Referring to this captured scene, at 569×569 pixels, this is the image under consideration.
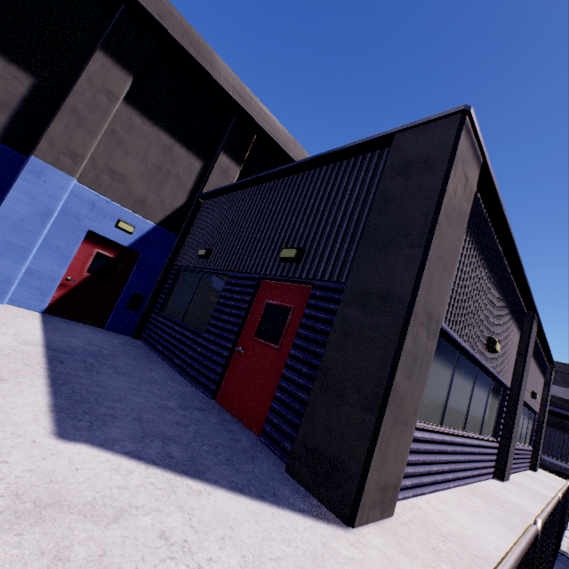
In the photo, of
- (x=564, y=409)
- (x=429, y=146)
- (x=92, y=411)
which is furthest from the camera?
(x=564, y=409)

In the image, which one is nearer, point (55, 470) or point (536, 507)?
point (55, 470)

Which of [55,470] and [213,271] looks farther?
[213,271]

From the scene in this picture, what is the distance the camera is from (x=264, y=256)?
19.4 feet

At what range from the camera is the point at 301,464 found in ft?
10.9

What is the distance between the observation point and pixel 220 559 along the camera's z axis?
1856mm

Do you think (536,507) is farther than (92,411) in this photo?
Yes

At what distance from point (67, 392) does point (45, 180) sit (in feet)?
20.5

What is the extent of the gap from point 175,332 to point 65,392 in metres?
3.94

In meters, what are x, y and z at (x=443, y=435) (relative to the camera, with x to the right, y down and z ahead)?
(2.70, 2.57, 4.85)

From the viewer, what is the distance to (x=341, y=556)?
2.32 m

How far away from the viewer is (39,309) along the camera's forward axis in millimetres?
7367

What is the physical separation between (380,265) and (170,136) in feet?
28.1

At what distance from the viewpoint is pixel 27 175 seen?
6836 millimetres

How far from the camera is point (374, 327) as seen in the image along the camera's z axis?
11.0ft

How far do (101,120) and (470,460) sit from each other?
1231 cm

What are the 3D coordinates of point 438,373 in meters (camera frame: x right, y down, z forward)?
(2.60, 1.51, 4.80)

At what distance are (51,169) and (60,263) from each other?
2.37m

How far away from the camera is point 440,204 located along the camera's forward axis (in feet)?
11.3

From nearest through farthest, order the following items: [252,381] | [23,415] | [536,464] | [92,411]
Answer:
[23,415] → [92,411] → [252,381] → [536,464]

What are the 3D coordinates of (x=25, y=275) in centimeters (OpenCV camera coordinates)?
(-649, -23, 713)

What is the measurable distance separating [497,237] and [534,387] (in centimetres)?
979

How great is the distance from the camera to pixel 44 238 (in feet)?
24.0
